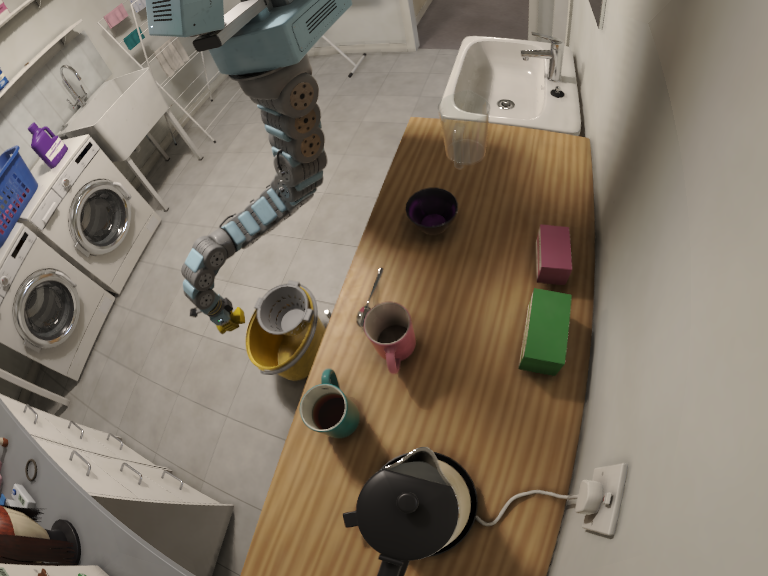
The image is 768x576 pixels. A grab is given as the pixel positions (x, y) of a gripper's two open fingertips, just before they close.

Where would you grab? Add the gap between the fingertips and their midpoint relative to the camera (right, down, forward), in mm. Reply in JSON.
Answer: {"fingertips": [[521, 326], [569, 335]], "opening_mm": 90, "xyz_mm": [283, 75, 643]}

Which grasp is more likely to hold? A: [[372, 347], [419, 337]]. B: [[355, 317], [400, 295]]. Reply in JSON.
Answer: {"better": "A", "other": "slips"}

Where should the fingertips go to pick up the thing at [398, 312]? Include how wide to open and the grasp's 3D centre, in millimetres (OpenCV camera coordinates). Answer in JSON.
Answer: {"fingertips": [[372, 350], [416, 321]], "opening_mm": 90, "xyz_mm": [18, 82, 663]}

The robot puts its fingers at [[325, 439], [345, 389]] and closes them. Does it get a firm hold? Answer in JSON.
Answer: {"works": true}

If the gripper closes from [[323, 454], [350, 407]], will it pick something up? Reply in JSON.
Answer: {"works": false, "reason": "finger_hits_object"}

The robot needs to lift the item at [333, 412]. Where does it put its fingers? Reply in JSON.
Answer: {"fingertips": [[323, 437], [350, 395]]}

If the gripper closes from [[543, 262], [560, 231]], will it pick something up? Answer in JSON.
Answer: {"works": false, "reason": "finger_hits_object"}

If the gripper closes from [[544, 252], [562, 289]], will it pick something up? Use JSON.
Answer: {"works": false, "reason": "finger_hits_object"}

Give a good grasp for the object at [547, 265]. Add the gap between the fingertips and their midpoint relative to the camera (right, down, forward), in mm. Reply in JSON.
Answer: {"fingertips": [[532, 256], [572, 256]], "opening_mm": 85, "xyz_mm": [333, -62, 721]}

